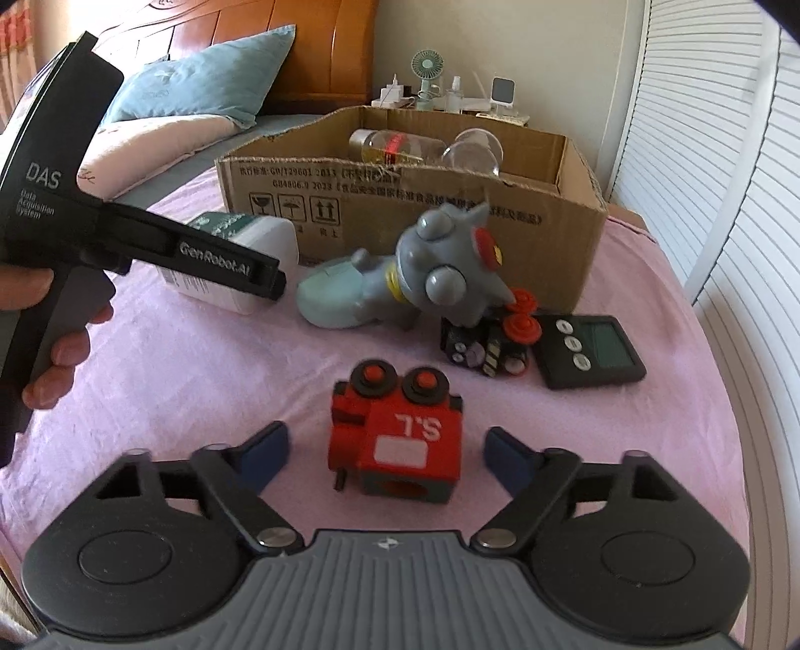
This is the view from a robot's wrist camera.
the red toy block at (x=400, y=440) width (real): 48 millimetres
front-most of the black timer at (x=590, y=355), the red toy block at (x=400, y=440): The red toy block
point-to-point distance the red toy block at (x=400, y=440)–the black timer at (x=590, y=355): 129 millimetres
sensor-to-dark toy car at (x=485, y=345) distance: 176 millimetres
